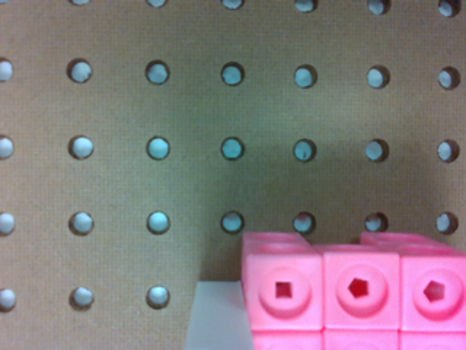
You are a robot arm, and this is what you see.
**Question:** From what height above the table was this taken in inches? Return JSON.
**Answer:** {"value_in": 6.0}

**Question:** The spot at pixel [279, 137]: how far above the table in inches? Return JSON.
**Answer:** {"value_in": 0.0}

